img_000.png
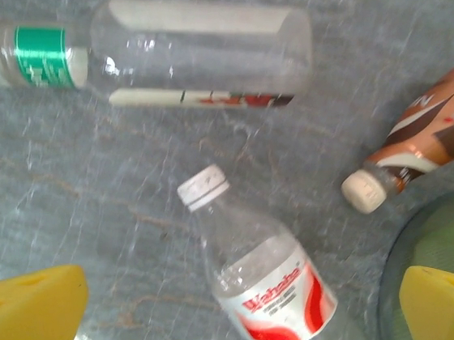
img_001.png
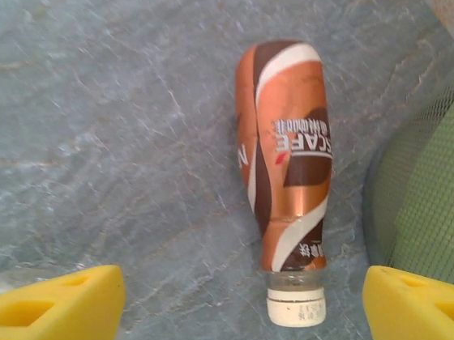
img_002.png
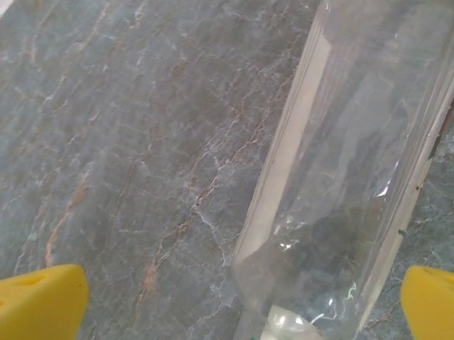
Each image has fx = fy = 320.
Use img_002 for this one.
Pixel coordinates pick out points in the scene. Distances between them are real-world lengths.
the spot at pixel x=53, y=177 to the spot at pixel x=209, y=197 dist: 6.4 inches.
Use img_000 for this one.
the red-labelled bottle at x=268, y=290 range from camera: 7.3 inches.
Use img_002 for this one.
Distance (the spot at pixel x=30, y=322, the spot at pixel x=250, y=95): 6.5 inches.
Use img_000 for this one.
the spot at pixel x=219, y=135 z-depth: 9.8 inches.
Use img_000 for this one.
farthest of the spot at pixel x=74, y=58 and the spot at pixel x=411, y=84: The spot at pixel x=411, y=84.
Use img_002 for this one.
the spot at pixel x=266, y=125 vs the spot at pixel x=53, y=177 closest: The spot at pixel x=266, y=125.
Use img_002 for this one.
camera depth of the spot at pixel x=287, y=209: 4.9 inches.
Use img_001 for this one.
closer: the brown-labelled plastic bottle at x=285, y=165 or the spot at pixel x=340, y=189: The brown-labelled plastic bottle at x=285, y=165.
